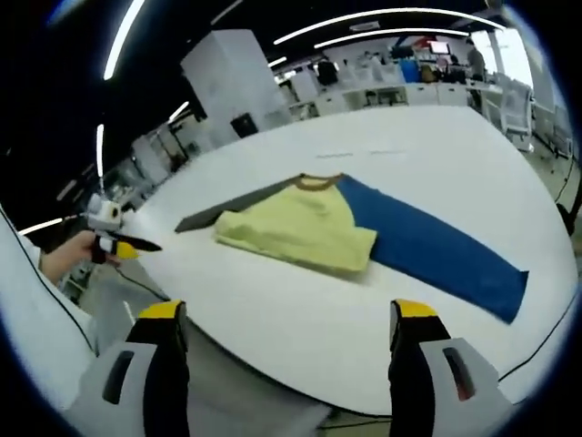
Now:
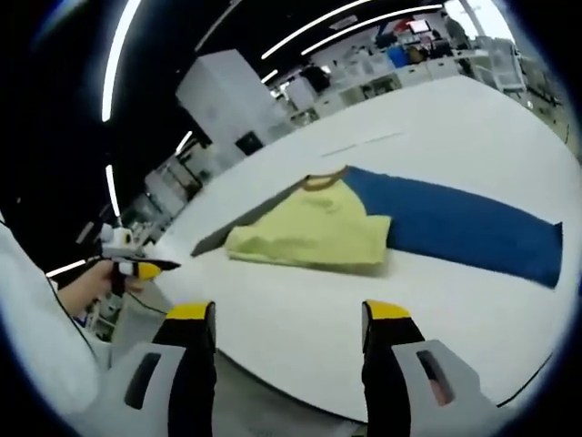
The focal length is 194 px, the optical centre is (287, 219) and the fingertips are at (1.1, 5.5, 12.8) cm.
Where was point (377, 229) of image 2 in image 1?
[363, 241]
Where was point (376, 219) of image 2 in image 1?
[362, 231]
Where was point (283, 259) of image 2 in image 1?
[270, 251]
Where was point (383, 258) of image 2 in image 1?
[365, 267]
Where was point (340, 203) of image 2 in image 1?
[331, 208]
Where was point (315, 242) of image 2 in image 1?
[302, 241]
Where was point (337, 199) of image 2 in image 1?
[329, 204]
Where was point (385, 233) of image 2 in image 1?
[369, 245]
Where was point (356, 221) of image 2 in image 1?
[343, 229]
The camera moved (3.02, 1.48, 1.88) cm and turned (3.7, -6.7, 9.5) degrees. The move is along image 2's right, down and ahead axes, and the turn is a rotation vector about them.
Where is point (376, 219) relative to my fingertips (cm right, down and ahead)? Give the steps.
Same point in image 1: (362, 231)
Lens distortion: too large to triangulate
Estimated depth ≈ 24.8 cm
Right of the camera ≈ 12.2 cm
Down from the camera ≈ 0.1 cm
Offset = (right, down, depth) - fingertips = (12.2, 0.1, 24.8) - (1.1, 5.5, 12.8) = (11.1, -5.4, 12.0) cm
Between the fingers? no
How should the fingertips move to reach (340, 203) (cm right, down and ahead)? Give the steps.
Same point in image 1: (331, 208)
Lens distortion: small
Without the rotation = (331, 208) rotated by (-3.7, 6.7, -9.5) degrees = (354, 211)
Disparity in x = 354 - 340 = 14 px
Pixels from centre = 354 - 287 = 67 px
Depth = (focal length · move right - pixels from centre · move ahead) / disparity = (194 · 3.02 - 67 · 1.88) / 14 = (585.88 - 125.96) / 14 = 459.92 / 14 = 32.9 cm
Right of the camera ≈ 9.2 cm
Down from the camera ≈ -2.7 cm
Offset = (right, down, depth) - fingertips = (9.2, -2.7, 32.9) - (1.1, 5.5, 12.8) = (8.1, -8.2, 20.1) cm
Between the fingers? no
